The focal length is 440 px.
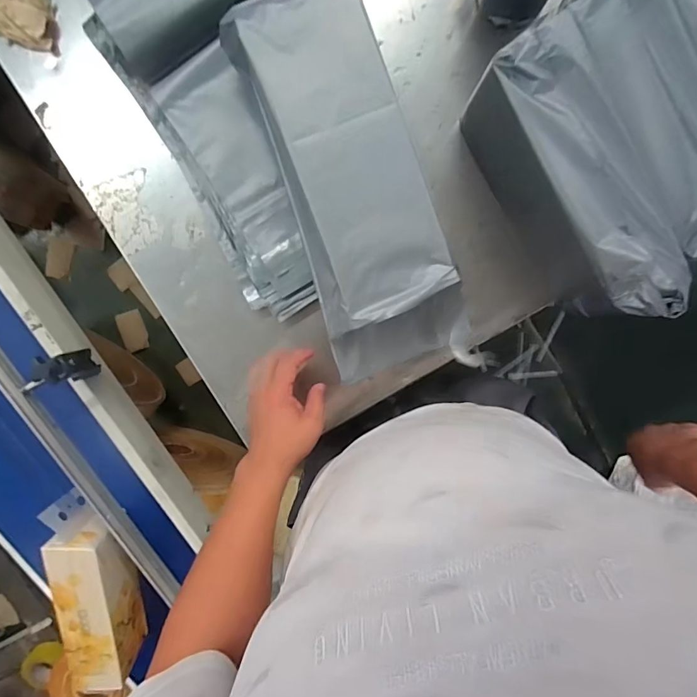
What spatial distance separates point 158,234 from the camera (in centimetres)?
62.1

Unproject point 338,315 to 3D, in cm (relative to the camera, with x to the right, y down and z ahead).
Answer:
(-1.4, -3.4, 52.9)

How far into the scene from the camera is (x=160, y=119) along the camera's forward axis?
1.957 ft

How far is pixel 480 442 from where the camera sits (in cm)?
35.6

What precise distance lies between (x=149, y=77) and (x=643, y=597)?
0.699 m

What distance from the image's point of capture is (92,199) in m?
0.615

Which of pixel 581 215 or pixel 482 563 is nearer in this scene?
pixel 482 563

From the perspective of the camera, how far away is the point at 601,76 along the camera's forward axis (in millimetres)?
489

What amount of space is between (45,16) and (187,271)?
34.7cm

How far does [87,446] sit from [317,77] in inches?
26.92

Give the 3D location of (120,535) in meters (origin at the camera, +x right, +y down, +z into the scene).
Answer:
(-0.406, 0.336, 0.727)

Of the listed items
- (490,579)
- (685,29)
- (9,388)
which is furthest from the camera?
(9,388)

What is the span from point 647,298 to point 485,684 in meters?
0.445

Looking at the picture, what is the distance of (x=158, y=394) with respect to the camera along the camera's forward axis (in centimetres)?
124.7

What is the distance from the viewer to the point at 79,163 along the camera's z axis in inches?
24.17

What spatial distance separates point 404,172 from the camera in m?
0.503

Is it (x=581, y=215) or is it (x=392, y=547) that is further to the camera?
(x=581, y=215)

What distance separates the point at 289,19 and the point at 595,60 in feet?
1.022

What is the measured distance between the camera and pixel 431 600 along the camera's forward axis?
0.222 m

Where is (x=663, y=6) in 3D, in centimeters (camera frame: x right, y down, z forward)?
(31.0, -33.1, 48.7)

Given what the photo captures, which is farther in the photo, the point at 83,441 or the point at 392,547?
the point at 83,441

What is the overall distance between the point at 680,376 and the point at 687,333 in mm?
135

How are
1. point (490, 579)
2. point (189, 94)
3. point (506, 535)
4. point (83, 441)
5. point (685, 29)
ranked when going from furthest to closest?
1. point (83, 441)
2. point (189, 94)
3. point (685, 29)
4. point (506, 535)
5. point (490, 579)
